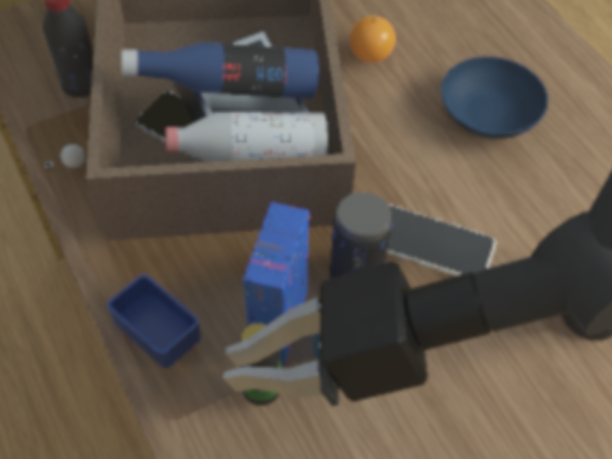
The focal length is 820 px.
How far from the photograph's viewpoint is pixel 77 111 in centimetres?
113.4

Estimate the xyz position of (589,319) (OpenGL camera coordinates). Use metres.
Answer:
(0.172, -0.055, -0.493)

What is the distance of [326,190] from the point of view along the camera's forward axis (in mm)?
969

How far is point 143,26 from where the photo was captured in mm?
1230

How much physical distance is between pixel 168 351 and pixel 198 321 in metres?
0.048

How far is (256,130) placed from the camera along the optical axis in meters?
0.949

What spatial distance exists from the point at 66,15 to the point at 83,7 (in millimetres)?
215

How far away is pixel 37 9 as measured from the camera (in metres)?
1.255

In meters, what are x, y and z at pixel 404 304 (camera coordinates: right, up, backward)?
(0.065, -0.050, -0.541)

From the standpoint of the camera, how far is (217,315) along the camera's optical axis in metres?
0.951

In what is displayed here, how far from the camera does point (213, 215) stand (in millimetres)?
989

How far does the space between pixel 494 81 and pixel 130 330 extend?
0.615 metres

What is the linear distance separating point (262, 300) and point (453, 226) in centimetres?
31.8

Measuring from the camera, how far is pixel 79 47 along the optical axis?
1087 millimetres

